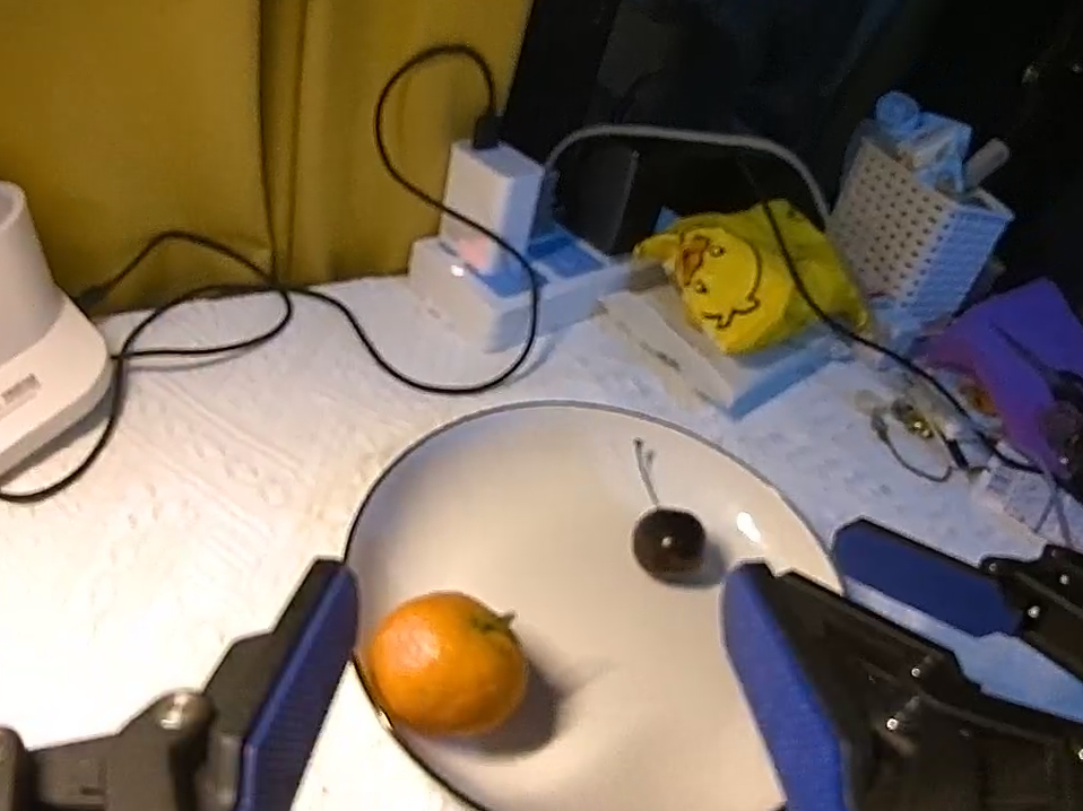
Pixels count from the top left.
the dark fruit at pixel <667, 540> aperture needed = 0.027 m.
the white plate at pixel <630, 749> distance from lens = 0.199 m.
